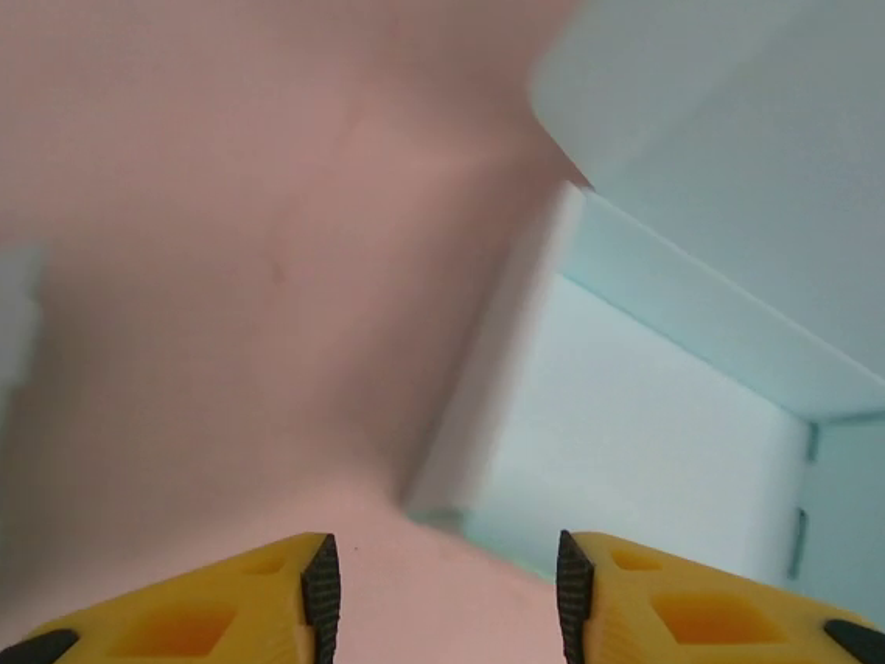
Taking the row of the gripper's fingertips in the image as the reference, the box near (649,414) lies above it.
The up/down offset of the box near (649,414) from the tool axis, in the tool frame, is 48 mm down.
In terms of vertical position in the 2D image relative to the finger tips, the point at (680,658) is further down.
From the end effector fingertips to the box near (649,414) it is 145 mm.
